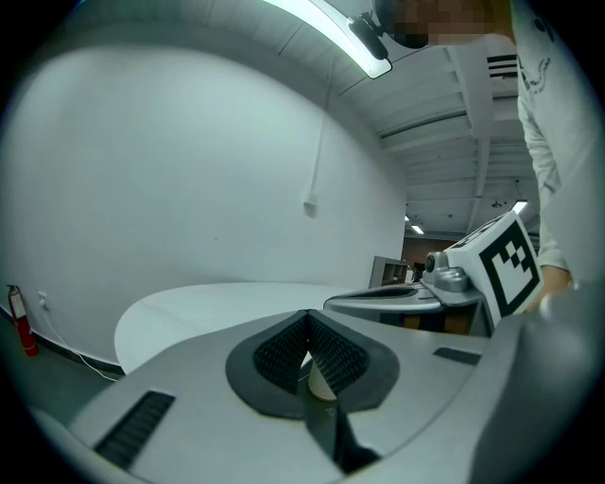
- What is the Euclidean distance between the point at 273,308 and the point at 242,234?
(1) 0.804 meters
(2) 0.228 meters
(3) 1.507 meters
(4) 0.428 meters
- (4)
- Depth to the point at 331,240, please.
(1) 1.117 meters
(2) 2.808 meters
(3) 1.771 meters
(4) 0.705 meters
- (1)
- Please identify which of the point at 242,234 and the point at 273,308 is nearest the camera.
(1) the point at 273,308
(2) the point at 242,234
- (1)
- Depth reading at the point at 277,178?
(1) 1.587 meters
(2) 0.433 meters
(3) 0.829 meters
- (3)
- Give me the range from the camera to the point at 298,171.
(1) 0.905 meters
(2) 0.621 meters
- (1)
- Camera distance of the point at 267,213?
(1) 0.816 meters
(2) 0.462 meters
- (1)
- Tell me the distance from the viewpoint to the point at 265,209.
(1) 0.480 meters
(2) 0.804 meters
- (2)
